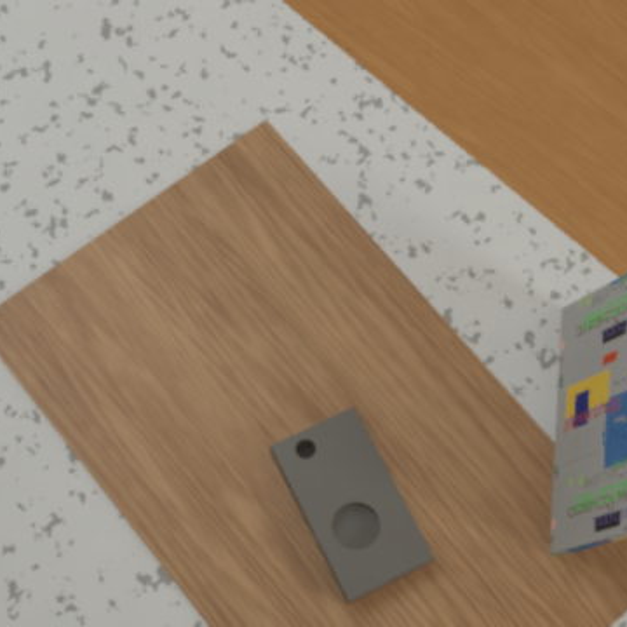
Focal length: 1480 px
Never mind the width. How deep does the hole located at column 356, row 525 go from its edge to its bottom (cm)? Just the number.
0.7
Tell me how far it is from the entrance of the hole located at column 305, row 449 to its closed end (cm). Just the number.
1.3
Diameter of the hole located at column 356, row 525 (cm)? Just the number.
3.0
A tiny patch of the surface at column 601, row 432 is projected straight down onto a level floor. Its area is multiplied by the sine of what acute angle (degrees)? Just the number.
23
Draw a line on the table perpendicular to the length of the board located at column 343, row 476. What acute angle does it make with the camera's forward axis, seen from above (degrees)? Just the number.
63
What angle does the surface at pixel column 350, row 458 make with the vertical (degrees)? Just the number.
90
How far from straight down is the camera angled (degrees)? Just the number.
21
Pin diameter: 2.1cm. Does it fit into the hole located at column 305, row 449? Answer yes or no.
No.
